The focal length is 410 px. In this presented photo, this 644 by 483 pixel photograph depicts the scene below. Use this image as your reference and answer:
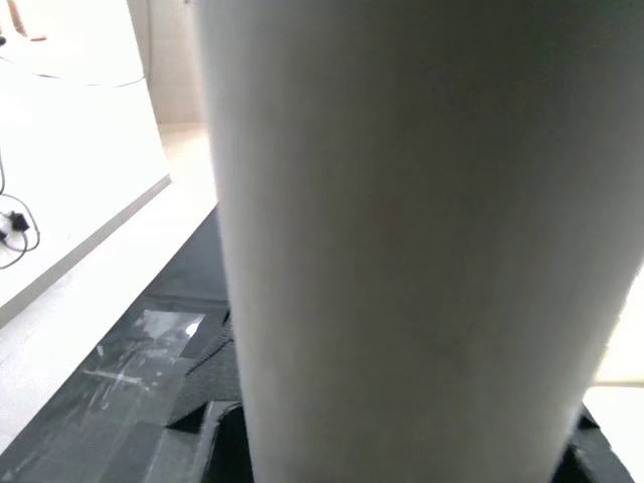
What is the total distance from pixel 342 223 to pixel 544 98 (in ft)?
0.08

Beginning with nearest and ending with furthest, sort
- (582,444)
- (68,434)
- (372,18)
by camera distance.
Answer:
(372,18), (582,444), (68,434)

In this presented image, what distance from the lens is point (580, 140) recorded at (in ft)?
0.14

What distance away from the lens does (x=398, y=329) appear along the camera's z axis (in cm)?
5.0

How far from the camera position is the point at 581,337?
0.05 meters

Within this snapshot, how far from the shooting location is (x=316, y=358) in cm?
5.2

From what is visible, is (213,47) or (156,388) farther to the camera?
(156,388)

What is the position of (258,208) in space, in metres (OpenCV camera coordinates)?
(-0.008, -0.004, 0.050)

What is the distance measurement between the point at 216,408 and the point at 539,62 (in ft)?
0.21

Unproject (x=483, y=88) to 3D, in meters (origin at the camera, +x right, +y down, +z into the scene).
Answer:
(0.017, -0.016, 0.043)

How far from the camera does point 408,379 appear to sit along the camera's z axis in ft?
0.17

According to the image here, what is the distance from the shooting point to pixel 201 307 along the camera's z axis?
375mm

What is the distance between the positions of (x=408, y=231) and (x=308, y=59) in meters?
0.02

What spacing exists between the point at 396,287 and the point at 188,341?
322 mm

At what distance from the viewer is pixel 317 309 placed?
0.167ft

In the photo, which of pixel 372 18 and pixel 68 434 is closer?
pixel 372 18

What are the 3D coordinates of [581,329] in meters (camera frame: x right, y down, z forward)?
(0.033, 0.012, 0.053)

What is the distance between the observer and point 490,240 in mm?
47

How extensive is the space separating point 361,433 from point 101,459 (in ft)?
0.88

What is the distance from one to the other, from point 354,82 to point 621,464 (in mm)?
72

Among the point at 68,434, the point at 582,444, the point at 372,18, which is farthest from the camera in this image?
the point at 68,434

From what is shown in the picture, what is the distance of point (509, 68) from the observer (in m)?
0.04

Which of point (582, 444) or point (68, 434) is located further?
point (68, 434)
